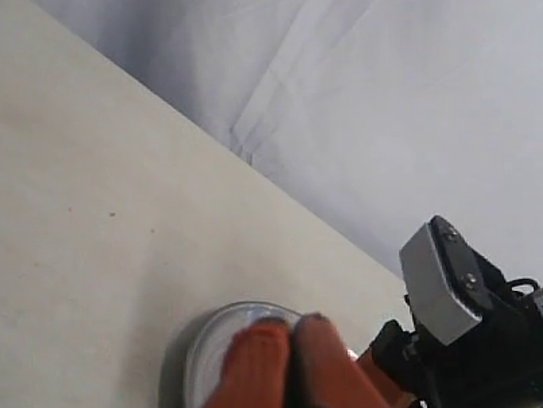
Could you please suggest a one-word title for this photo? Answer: Reaching
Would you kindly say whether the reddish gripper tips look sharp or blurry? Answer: They look blurry
Which is farther from the spot the photo was taken from, the point @ (208, 353) or the surface at (217, 154)? Answer: That would be the surface at (217, 154).
How far does the surface at (293, 379) lie from the point of view of this shot? (in cm) Answer: Roughly 9.8 centimeters.
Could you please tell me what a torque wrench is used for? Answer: Tightening bolts to a set torque
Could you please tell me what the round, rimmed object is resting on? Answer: A pale, wood-like surface
